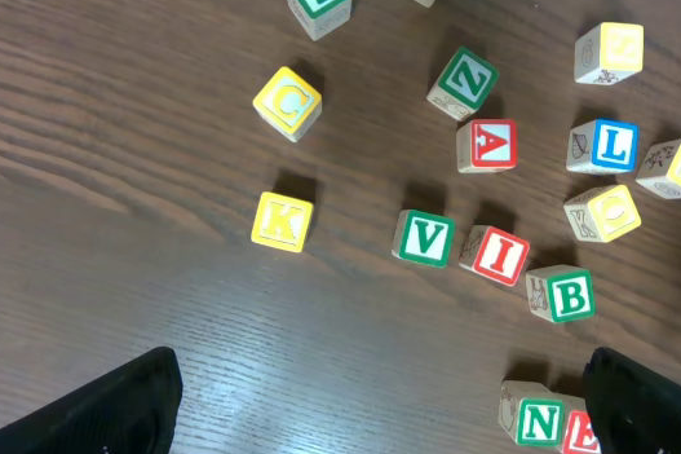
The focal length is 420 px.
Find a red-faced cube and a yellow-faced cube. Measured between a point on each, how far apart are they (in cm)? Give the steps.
Red-faced cube: pixel (495, 251), depth ≈ 25.8 cm
Yellow-faced cube: pixel (288, 100), depth ≈ 24.3 cm
Difference across the image ≈ 15.2 cm
Depth difference = 25.8 − 24.3 = 1.5 cm
Straight-line distance = √(difference across the image² + depth difference²) = √(15.2² + 1.5²) = 15.3 cm
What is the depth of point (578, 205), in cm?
27.6
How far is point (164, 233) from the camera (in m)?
0.263
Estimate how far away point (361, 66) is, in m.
0.277
